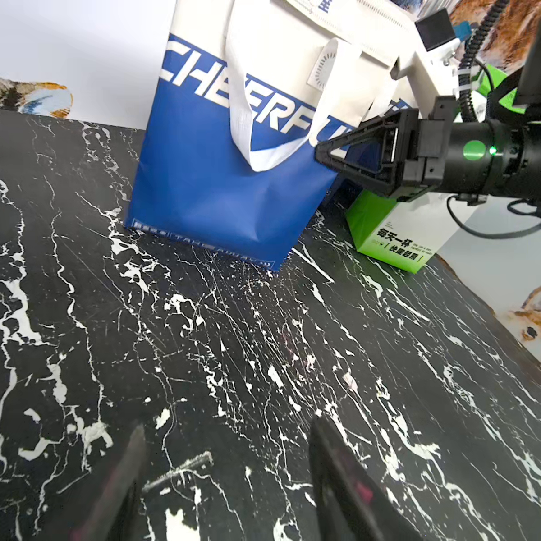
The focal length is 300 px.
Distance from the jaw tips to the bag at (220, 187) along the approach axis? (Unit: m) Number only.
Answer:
0.252
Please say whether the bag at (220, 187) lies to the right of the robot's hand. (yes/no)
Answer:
No
